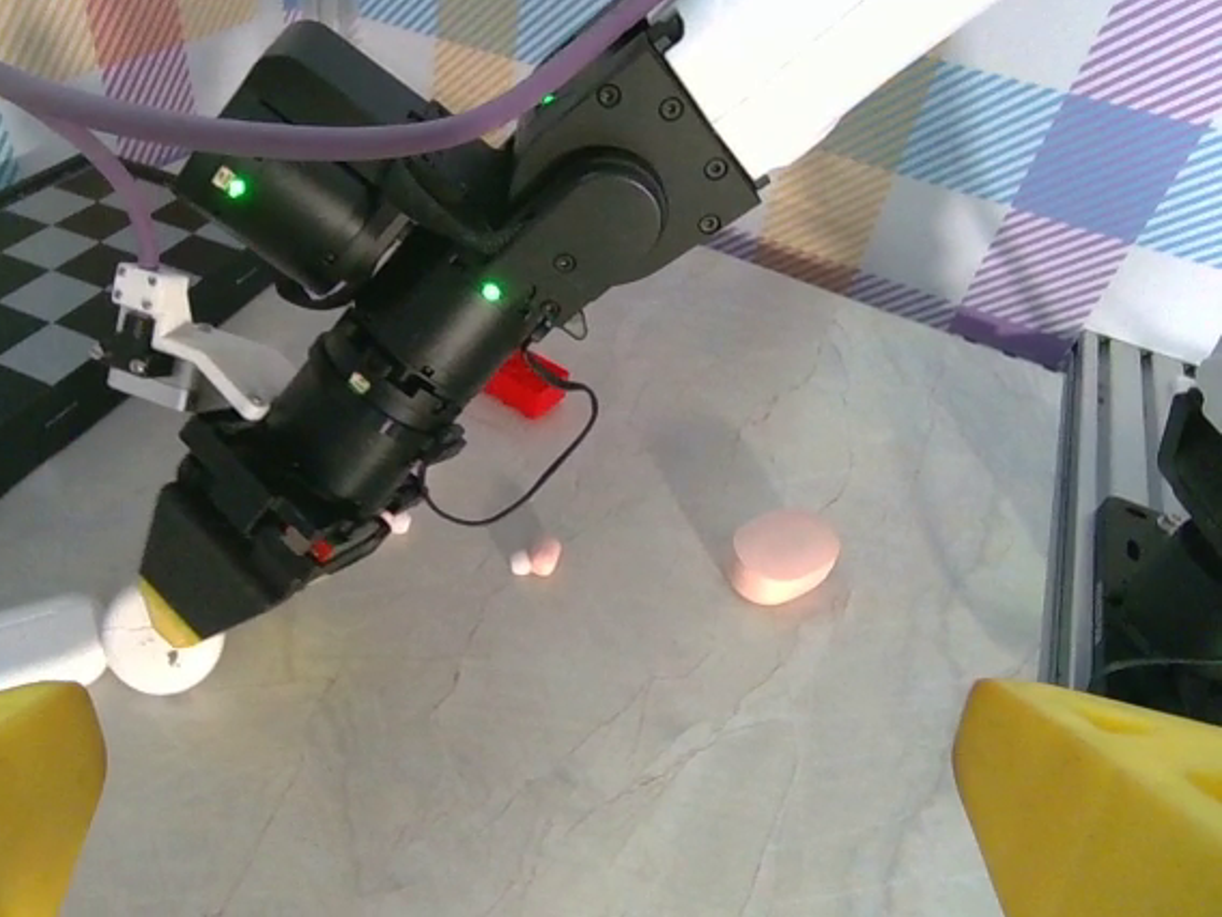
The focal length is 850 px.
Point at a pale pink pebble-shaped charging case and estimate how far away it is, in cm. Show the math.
Position in the image: (784, 547)
Opposite edges: (734, 557), (835, 557)
Size in the image = 835 - 734 = 101 px
True size ≈ 5.1 cm
Depth = focal length * true size / size in the image = 850 * 5.1 / 101 = 42.9 cm
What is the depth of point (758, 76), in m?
0.222
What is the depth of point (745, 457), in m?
0.505
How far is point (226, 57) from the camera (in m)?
0.766
